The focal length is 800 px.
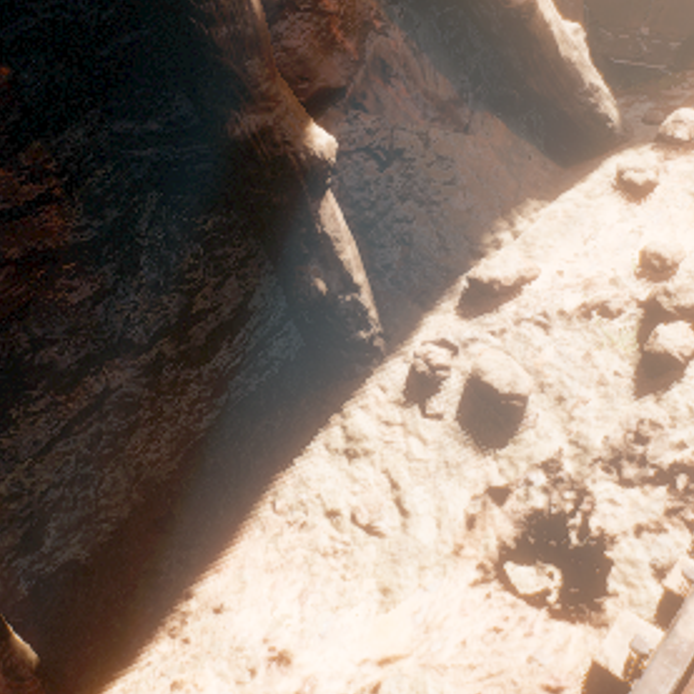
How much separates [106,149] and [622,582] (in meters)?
2.48

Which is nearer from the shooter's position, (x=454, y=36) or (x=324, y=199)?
(x=324, y=199)

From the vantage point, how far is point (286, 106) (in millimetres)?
3047

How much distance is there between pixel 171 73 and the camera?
3.13 m

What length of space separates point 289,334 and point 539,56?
195 cm

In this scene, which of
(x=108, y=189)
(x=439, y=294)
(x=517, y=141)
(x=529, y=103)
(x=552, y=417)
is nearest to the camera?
(x=108, y=189)

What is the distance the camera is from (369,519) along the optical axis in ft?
11.6

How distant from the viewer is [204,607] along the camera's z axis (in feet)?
11.5

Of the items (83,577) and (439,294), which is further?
(439,294)

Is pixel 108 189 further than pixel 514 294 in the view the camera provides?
No

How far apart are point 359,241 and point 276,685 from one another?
1.91m

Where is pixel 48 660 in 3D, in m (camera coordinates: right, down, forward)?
(-1.23, 1.23, 3.59)

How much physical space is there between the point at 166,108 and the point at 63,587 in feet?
6.99

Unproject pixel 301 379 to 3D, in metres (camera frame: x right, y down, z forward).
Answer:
(-0.22, 0.12, 3.98)

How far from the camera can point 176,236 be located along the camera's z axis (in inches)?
137

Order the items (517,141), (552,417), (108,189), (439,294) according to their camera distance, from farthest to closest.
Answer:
1. (517,141)
2. (439,294)
3. (552,417)
4. (108,189)

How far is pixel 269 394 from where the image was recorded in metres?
3.98

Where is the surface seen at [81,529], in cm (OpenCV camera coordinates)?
(-118, 76, 376)

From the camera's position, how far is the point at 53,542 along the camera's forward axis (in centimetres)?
370

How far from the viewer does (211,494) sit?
148 inches

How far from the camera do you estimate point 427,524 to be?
3.47m

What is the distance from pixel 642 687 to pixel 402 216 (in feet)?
7.29

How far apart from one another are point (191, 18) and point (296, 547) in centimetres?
217
